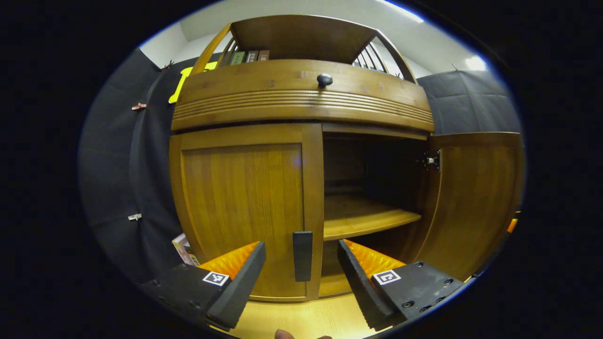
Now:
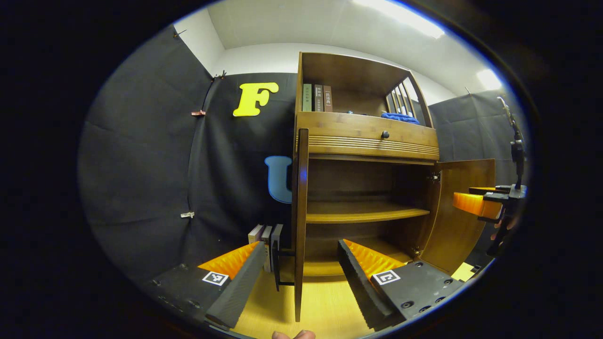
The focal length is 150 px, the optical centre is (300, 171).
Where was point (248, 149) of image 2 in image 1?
hidden
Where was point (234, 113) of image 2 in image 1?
[170, 100]
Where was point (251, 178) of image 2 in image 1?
hidden
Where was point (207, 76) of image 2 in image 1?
[154, 68]
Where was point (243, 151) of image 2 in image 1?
hidden
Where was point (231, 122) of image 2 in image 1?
[167, 110]
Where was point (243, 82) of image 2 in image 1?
[185, 67]
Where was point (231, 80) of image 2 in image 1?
[175, 68]
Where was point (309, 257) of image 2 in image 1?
hidden
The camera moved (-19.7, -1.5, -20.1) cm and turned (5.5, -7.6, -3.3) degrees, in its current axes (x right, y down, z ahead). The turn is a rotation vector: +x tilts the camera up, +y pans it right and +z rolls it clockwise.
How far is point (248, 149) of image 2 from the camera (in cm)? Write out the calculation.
In image 1: hidden, so can't triangulate
Estimated depth ≈ 84.2 cm
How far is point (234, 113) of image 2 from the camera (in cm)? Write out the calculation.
In image 1: (170, 100)
Lens distortion: too large to triangulate
Estimated depth ≈ 83.5 cm
